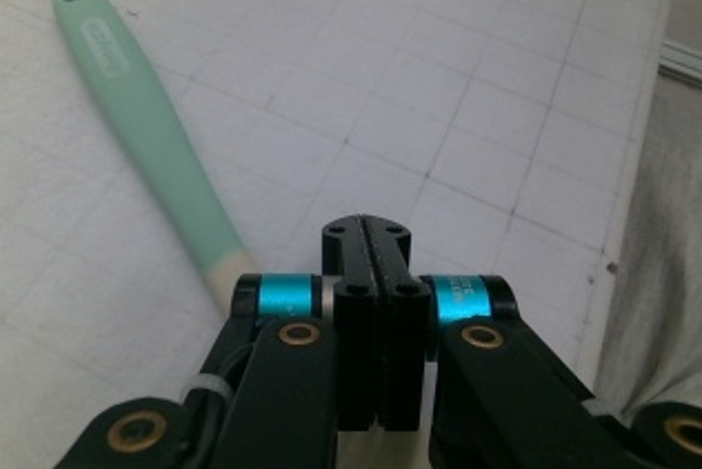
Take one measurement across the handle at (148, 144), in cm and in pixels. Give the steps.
Physical span ≈ 1.7 cm
Endpoints: (128, 157), (183, 125)
Span in the image = √((183 − 128)² + (157 − 125)²) = 64 px
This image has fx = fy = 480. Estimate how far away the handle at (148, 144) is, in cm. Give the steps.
Distance from the camera = focal length × physical span / span in the image = 480 × 1.7 / 64 = 12.8 cm
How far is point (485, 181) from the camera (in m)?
0.128
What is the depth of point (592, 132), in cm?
13.6
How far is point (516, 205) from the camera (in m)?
0.125
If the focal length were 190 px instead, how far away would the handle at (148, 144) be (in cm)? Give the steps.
Distance from the camera = focal length × physical span / span in the image = 190 × 1.7 / 64 = 5.0 cm
